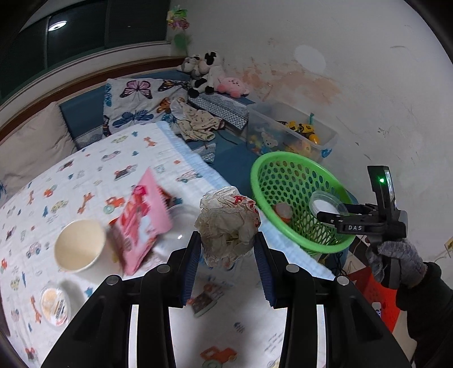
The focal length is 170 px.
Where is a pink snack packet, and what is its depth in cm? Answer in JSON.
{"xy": [142, 221], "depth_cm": 15.7}
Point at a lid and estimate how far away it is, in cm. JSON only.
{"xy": [325, 205], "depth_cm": 31.8}
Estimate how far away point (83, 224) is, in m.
0.15
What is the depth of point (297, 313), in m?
0.05
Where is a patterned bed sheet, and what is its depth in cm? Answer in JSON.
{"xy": [84, 175], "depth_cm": 29.5}
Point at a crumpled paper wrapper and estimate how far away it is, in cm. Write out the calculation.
Pixel: (228, 223)
Edge pixels: (200, 235), (259, 217)
Size in pixels = sqrt((259 - 200)^2 + (235 - 217)^2) = 62 px
Actual size ≈ 4.3 cm
Distance = focal length * actual size / size in pixels = 170 * 4.3 / 62 = 11.8 cm
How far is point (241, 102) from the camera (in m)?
0.99
